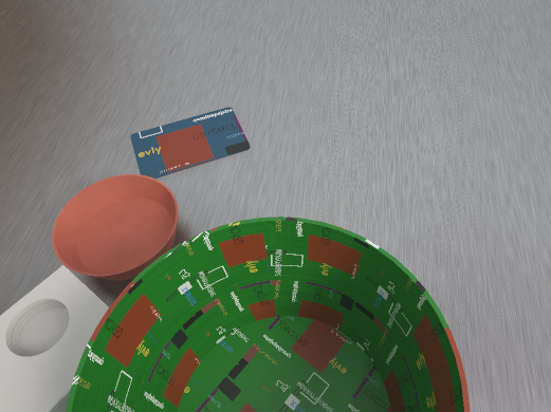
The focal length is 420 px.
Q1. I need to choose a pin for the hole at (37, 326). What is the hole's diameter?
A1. Roughly 0.029 metres.

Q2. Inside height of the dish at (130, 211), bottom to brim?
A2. Roughly 0.017 metres.

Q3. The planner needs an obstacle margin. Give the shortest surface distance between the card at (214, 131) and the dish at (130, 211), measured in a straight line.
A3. Roughly 0.019 metres.

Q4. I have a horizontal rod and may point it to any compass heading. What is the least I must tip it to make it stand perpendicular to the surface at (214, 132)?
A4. Roughly 90°.

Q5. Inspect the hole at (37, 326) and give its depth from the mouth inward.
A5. Roughly 0.012 metres.

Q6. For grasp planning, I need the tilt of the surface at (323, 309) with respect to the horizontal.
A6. Roughly 79°.

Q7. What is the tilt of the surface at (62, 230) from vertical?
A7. Roughly 19°.

